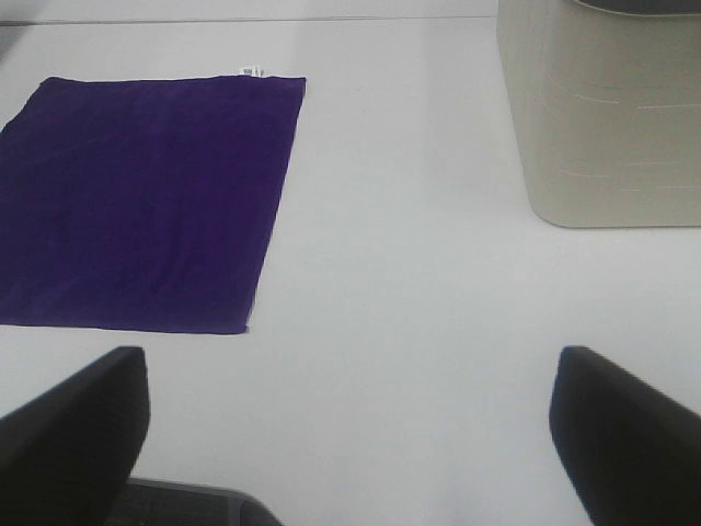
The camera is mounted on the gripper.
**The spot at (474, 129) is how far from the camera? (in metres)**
0.526

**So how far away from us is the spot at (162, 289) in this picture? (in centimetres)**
43.3

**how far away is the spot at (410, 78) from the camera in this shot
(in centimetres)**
58.5

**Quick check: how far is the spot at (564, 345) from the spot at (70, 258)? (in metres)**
0.390

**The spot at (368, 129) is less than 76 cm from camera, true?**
yes

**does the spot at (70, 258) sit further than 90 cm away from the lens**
no

